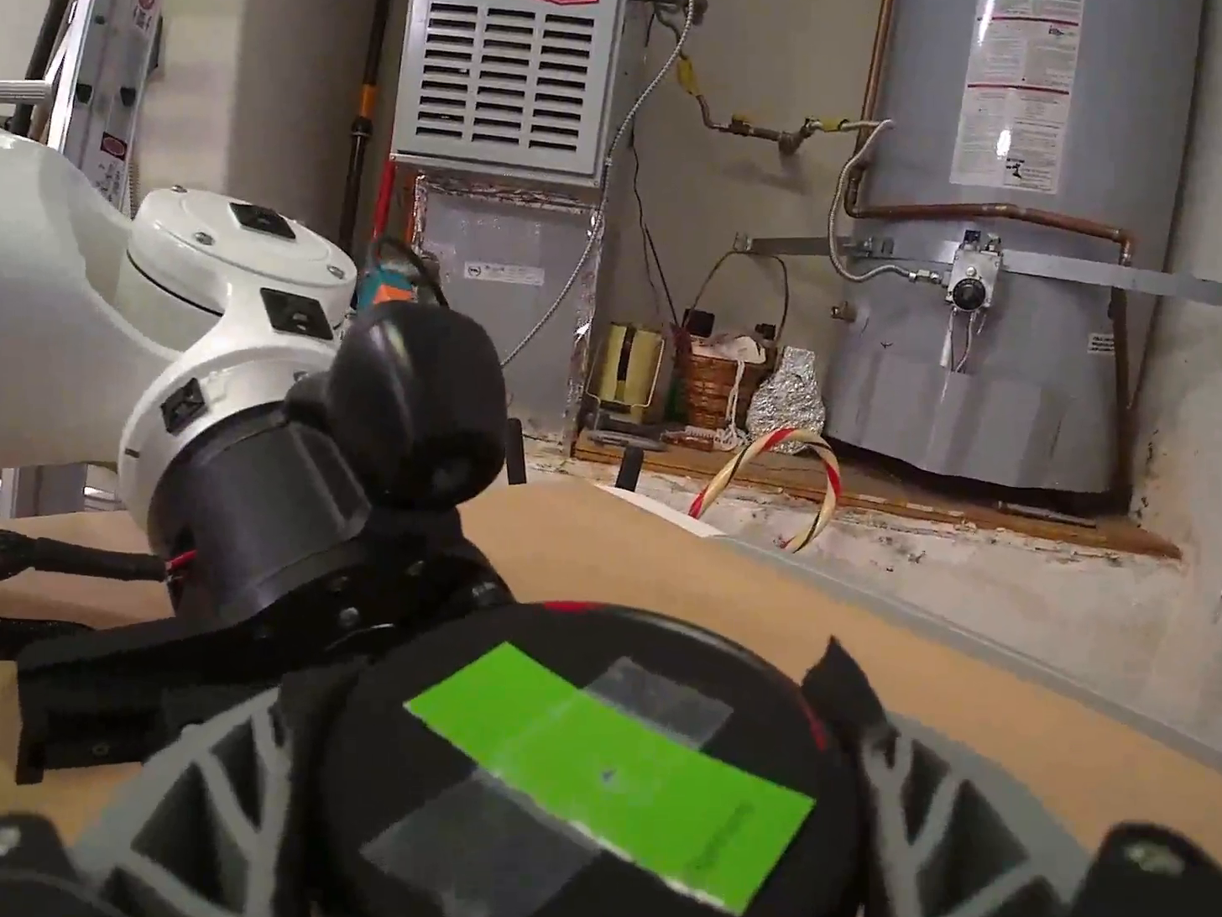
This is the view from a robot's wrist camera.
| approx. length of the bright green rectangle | 1.9 inches |
